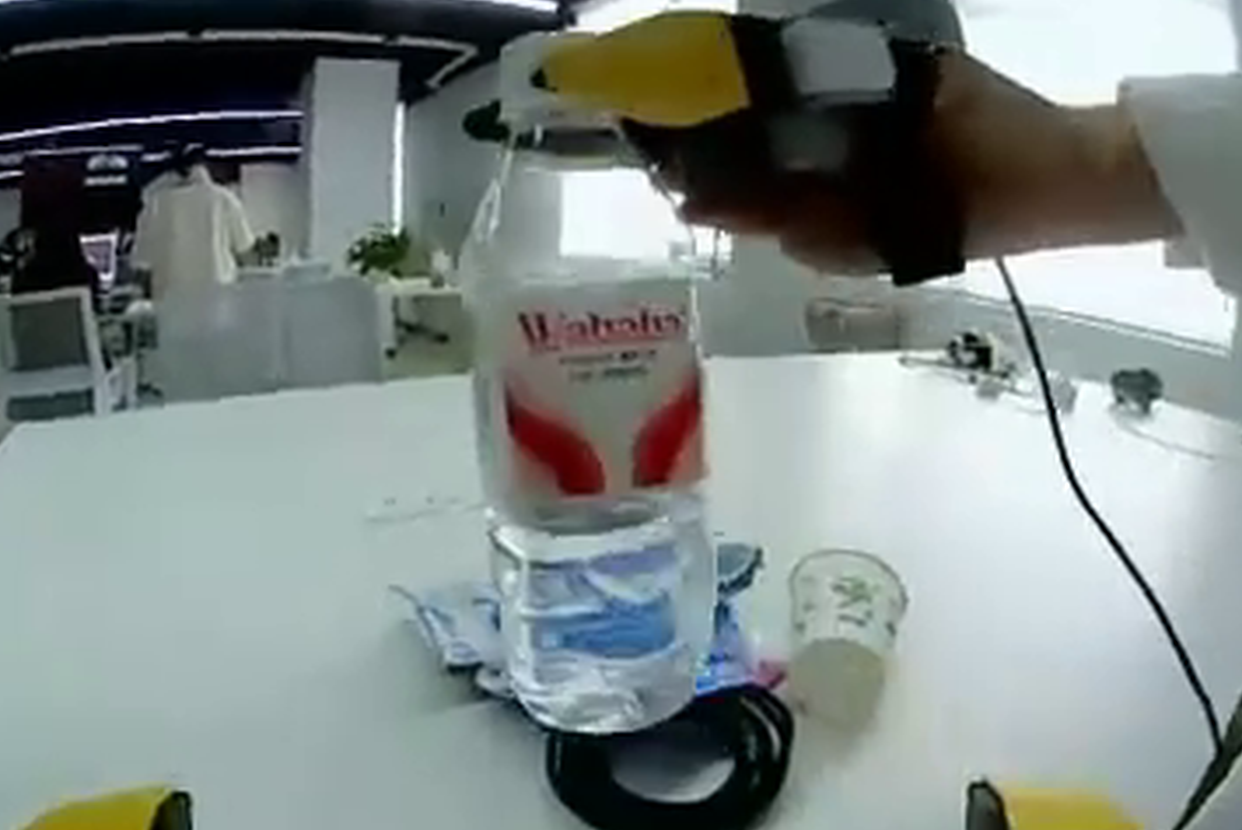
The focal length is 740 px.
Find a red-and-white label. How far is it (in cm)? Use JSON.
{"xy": [593, 372], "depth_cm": 15.8}
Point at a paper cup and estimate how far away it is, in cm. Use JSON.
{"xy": [848, 600], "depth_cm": 36.7}
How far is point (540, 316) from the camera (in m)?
0.155
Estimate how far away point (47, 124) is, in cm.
466.2
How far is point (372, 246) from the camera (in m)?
3.794
